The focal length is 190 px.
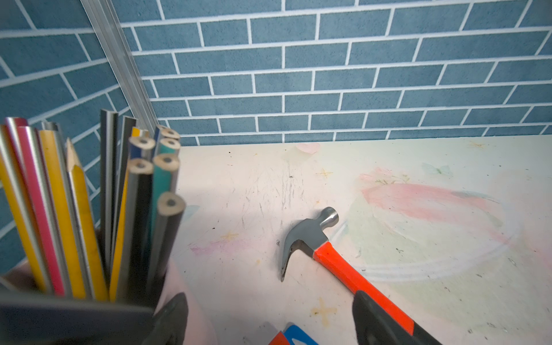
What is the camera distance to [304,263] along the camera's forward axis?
214 mm

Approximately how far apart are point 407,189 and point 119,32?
20.27 inches

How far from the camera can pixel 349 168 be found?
0.34 meters

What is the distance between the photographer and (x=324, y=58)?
0.35 meters

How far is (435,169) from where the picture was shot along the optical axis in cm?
33.3

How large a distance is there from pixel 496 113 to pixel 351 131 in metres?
0.32

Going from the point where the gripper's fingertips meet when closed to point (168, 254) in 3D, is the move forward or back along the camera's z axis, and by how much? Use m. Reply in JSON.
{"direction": "back", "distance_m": 0.022}

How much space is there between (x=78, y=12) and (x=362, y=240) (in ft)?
1.70

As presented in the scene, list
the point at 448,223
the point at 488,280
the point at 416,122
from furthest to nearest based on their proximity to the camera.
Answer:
1. the point at 416,122
2. the point at 448,223
3. the point at 488,280

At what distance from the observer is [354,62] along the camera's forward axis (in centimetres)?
35.4

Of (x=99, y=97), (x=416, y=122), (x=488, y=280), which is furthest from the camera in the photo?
(x=416, y=122)

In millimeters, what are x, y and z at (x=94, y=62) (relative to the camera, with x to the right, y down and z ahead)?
(-297, -195, 327)

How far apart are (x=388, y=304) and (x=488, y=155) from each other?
38.6cm

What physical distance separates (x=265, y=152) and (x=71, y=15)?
35.7 centimetres

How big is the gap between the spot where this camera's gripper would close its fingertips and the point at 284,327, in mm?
100

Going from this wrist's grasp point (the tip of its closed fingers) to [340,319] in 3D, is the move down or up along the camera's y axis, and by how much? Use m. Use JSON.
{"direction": "down", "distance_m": 0.062}

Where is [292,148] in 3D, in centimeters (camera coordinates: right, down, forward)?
(4.7, -7.0, 40.2)

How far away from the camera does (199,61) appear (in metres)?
0.34

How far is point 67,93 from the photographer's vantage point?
11.36 inches

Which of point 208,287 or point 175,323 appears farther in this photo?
point 208,287

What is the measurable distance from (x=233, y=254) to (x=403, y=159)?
0.34 metres

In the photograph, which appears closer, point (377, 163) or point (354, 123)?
point (377, 163)

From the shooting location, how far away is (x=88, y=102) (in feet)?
1.05

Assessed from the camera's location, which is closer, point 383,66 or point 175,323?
point 175,323

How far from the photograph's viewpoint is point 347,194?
0.29 metres

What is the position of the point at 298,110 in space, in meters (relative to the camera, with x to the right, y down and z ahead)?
(0.059, -0.145, 0.402)

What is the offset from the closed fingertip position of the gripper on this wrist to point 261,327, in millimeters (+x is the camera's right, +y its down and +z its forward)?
(-7, 67, 74)
